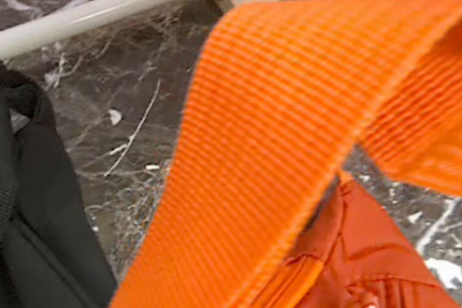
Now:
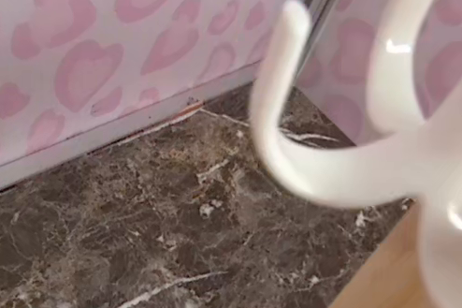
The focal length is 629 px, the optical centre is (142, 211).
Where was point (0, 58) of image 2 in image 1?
out of view
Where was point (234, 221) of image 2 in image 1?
out of view
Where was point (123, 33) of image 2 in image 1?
out of view
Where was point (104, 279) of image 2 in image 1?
out of view
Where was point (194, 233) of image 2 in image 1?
out of view
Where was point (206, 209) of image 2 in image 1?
out of view
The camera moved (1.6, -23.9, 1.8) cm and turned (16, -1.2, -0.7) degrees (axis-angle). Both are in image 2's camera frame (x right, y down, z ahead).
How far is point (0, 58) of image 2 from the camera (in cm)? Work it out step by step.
In image 1: out of view, so can't triangulate
Estimated depth ≈ 48.1 cm
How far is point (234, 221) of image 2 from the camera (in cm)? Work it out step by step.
In image 1: out of view, so can't triangulate
Estimated depth ≈ 57.4 cm
